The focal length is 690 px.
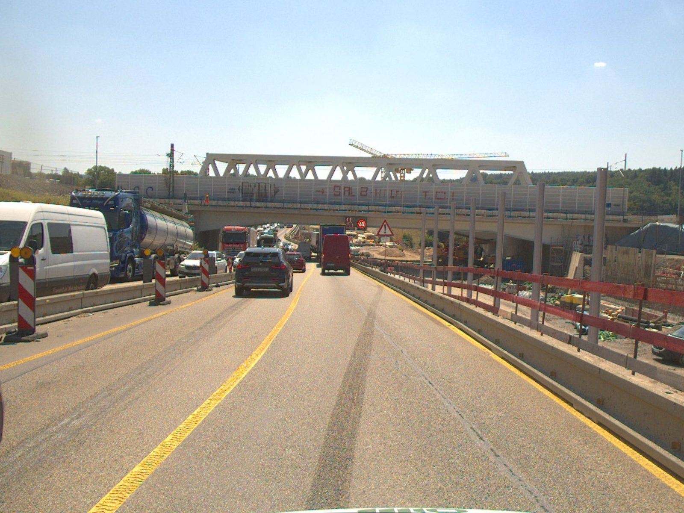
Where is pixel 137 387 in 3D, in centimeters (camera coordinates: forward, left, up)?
(783, 227, -139)

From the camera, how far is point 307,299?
22.6 metres

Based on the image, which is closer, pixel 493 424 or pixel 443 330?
pixel 493 424

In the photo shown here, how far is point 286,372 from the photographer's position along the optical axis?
886 centimetres

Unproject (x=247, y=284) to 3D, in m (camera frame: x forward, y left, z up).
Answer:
(22.44, 3.05, -0.87)

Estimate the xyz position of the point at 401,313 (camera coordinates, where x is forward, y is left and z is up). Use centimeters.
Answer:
(1757, -152, -139)

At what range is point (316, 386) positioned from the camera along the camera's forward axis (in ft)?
26.2

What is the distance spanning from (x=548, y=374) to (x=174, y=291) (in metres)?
17.6

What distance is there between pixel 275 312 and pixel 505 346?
815 cm

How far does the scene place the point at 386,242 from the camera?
42.4 m

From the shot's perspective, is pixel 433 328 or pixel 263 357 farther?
pixel 433 328

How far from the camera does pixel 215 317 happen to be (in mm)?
16056

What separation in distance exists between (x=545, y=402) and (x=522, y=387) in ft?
2.44

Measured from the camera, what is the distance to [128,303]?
62.9 feet

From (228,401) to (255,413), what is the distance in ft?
2.06

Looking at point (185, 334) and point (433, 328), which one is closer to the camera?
point (185, 334)

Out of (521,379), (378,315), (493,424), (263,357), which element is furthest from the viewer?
(378,315)

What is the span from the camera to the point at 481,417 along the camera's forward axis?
21.4 ft

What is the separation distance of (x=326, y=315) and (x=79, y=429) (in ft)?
36.4

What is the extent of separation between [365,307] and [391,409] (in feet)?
41.0

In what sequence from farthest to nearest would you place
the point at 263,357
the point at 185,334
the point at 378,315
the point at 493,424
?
the point at 378,315
the point at 185,334
the point at 263,357
the point at 493,424

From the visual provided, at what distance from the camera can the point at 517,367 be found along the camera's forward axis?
30.7ft

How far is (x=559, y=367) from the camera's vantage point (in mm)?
7880
